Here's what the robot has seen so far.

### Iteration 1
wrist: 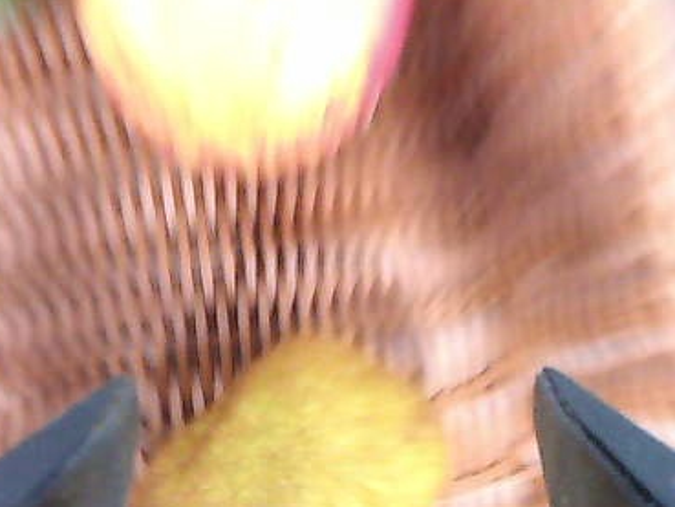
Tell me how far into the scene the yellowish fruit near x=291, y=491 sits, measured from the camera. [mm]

165

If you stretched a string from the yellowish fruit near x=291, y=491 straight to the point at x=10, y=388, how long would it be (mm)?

87

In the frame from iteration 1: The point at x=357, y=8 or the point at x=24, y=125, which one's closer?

point at x=357, y=8


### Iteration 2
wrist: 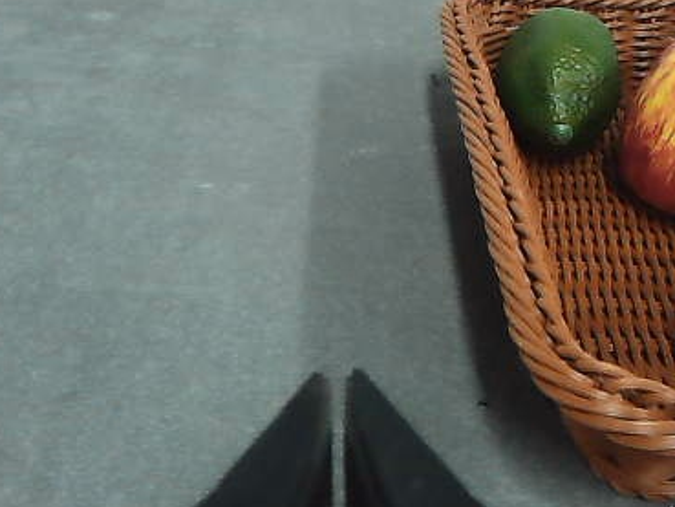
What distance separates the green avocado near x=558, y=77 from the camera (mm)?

353

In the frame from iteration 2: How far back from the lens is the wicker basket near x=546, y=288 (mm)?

230

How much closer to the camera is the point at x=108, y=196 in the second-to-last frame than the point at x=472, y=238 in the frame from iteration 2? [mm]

130

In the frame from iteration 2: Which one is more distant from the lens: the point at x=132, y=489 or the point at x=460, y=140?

point at x=460, y=140

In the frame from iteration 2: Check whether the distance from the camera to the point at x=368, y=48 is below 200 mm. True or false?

false

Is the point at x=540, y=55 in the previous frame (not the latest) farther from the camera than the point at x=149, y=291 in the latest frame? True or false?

false

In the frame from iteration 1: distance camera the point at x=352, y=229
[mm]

223

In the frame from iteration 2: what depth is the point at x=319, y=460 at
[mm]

100

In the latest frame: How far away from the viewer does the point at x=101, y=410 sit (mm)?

264

